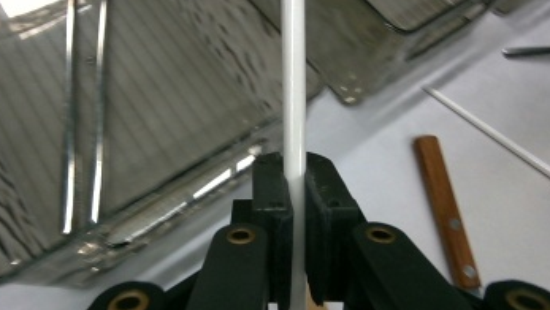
Need depth of the thin white chopstick at x=292, y=68 from the camera. (in centimeters) Return JSON.
Answer:
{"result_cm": 9.2}
please estimate depth for the surface at x=347, y=141
(in centimeters) Return JSON.
Answer:
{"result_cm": 23.6}
Estimate the camera's range to the surface at x=327, y=113. (in centimeters) Return JSON.
Answer:
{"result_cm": 24.3}
